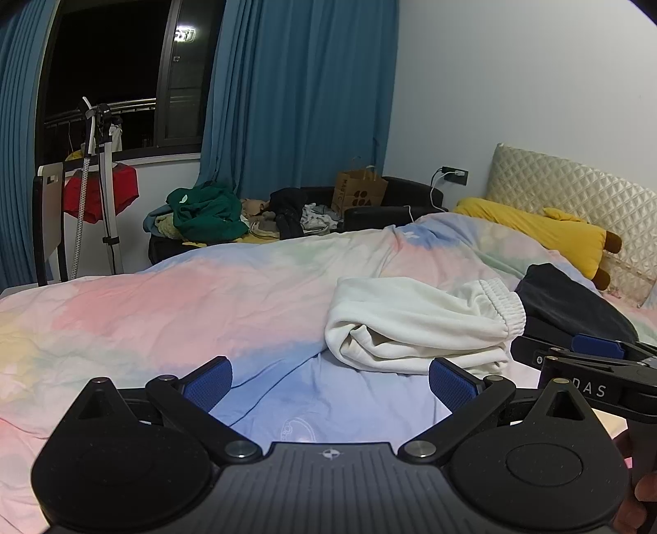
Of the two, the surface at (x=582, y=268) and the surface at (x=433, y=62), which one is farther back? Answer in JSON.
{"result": "surface at (x=433, y=62)"}

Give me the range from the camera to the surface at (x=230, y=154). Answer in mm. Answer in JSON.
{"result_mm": 1581}

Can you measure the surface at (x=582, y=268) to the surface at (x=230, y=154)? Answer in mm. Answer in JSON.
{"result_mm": 1842}

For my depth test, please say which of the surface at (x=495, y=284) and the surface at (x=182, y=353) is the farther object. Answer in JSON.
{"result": "surface at (x=495, y=284)"}

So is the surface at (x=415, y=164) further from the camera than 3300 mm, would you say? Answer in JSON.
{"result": false}

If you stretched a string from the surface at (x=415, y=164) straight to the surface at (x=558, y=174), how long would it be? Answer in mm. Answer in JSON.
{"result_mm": 950}

